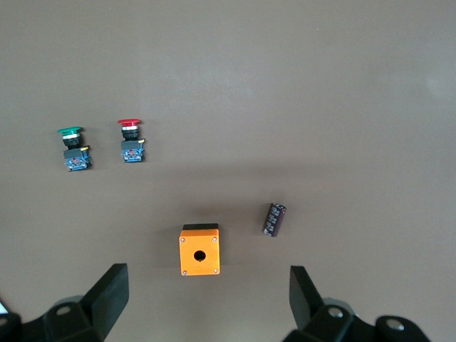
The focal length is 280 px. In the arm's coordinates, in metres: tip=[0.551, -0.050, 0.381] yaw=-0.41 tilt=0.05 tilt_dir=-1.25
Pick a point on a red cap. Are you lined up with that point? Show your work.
Red cap: at (125, 122)
Going straight down, the gripper lands at: (215, 172)
Gap right in the picture: about -0.157 m
Gap up in the picture: about 0.098 m
Picture right, in the arm's axes = (cos(yaw), sin(yaw)) = (cos(-0.41), sin(-0.41)) = (0.917, -0.399)
Picture up, in the arm's axes = (-sin(yaw), cos(yaw)) = (0.399, 0.917)
Move = gap right * picture right + gap up * picture up = -0.157 * (0.917, -0.399) + 0.098 * (0.399, 0.917) = (-0.105, 0.153) m
Goal = tip + move = (0.551, -0.050) + (-0.105, 0.153) = (0.446, 0.103) m
Distance to move = sqrt((-0.105)^2 + 0.153^2) = 0.186 m
Lined up (within 0.02 m)? 0.186 >= 0.02, so no
